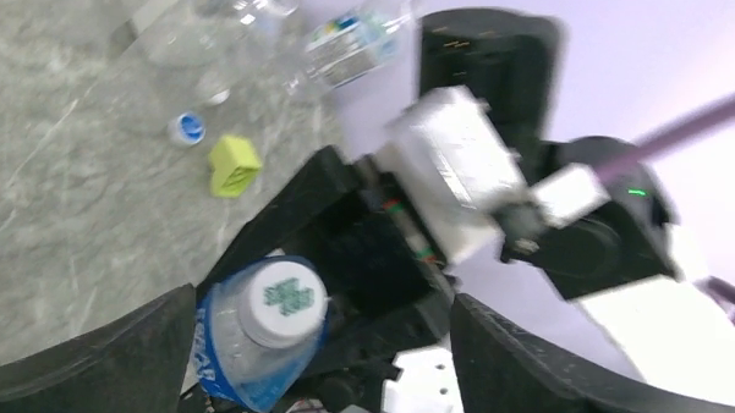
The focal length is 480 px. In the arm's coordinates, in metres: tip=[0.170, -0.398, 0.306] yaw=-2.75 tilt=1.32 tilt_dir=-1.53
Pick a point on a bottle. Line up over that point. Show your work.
Bottle: at (261, 319)
Going straight down, the gripper lands at: (240, 309)
Offset right in the image ~ 0.006 m
Offset up in the image ~ -0.003 m
Image right, in the arm's axes = (cos(yaw), sin(yaw)) = (cos(-2.75), sin(-2.75)) = (-0.924, -0.382)
Image up, in the arm's axes = (-sin(yaw), cos(yaw)) = (0.382, -0.924)
Move = offset right * image right + offset up * image up = 0.006 * (-0.924, -0.382) + (-0.003) * (0.382, -0.924) = (-0.007, 0.000) m
Target = tip + move = (0.170, -0.398) + (-0.007, 0.000) = (0.163, -0.398) m
Length of the move = sqrt((-0.007)**2 + 0.000**2) = 0.007 m
Lined up before moving (within 0.02 m)? 0.007 < 0.02, so yes
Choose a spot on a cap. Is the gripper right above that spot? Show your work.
Cap: at (283, 307)
Going straight down, the gripper lands at: (240, 309)
Offset right in the image ~ 0.014 m
Offset up in the image ~ 0.002 m
Image right, in the arm's axes = (cos(yaw), sin(yaw)) = (cos(-2.75), sin(-2.75)) = (-0.924, -0.382)
Image up, in the arm's axes = (-sin(yaw), cos(yaw)) = (0.382, -0.924)
Move = offset right * image right + offset up * image up = 0.014 * (-0.924, -0.382) + 0.002 * (0.382, -0.924) = (-0.012, -0.007) m
Target = tip + move = (0.170, -0.398) + (-0.012, -0.007) = (0.158, -0.405) m
Length of the move = sqrt((-0.012)**2 + (-0.007)**2) = 0.014 m
Lined up (within 0.02 m)? 0.014 < 0.02, so yes
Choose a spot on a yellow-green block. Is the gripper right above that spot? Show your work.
Yellow-green block: at (234, 158)
Going straight down, the gripper lands at: (240, 309)
Offset right in the image ~ 0.155 m
Offset up in the image ~ 0.175 m
Image right, in the arm's axes = (cos(yaw), sin(yaw)) = (cos(-2.75), sin(-2.75)) = (-0.924, -0.382)
Image up, in the arm's axes = (-sin(yaw), cos(yaw)) = (0.382, -0.924)
Move = offset right * image right + offset up * image up = 0.155 * (-0.924, -0.382) + 0.175 * (0.382, -0.924) = (-0.076, -0.221) m
Target = tip + move = (0.170, -0.398) + (-0.076, -0.221) = (0.094, -0.619) m
Length of the move = sqrt((-0.076)**2 + (-0.221)**2) = 0.234 m
Lined up (within 0.02 m)? 0.234 >= 0.02, so no
